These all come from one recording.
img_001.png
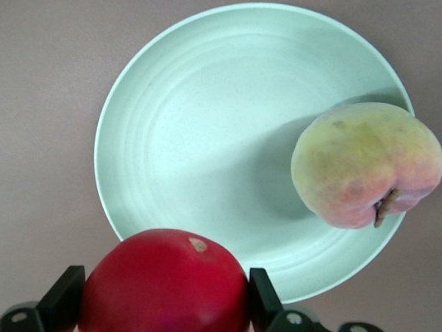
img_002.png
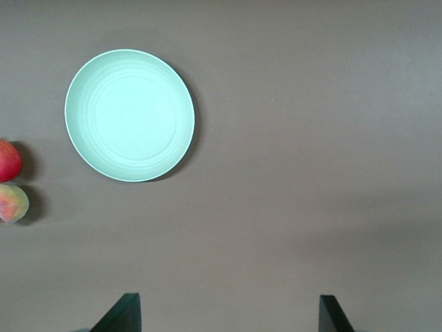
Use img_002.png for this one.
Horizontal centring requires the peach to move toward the right.
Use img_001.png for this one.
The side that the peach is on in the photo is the right.
